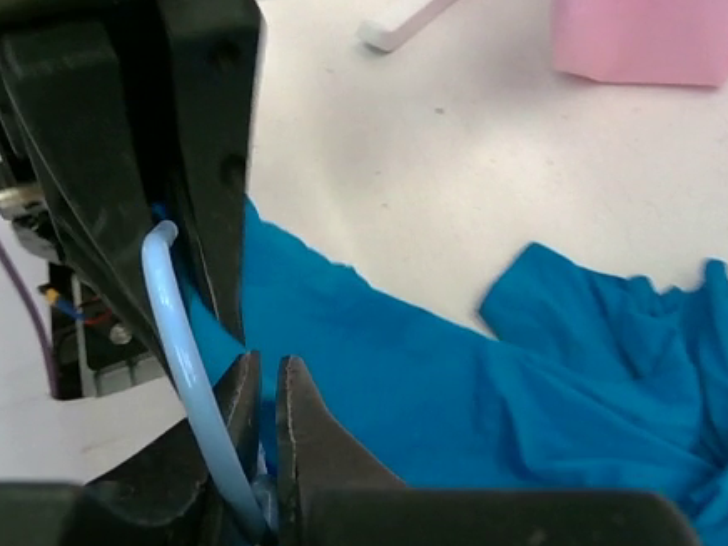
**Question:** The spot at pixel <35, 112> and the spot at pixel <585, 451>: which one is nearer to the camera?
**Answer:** the spot at pixel <35, 112>

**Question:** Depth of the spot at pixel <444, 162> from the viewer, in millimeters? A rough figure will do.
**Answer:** 545 millimeters

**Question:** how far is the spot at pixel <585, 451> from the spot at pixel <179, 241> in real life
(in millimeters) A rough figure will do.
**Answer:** 297 millimeters

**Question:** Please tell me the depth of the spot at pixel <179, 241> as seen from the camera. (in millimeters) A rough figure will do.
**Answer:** 183 millimeters

